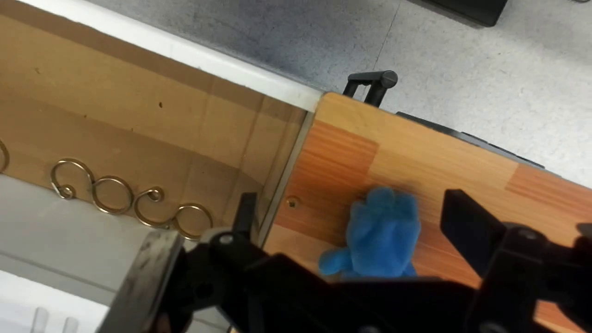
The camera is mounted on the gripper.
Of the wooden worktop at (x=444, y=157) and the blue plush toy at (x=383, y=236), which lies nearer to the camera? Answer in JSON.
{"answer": "blue plush toy"}
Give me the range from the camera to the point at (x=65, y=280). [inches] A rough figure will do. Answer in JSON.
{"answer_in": 9}
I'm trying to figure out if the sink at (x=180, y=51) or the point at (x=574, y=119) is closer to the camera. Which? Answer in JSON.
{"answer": "sink at (x=180, y=51)"}
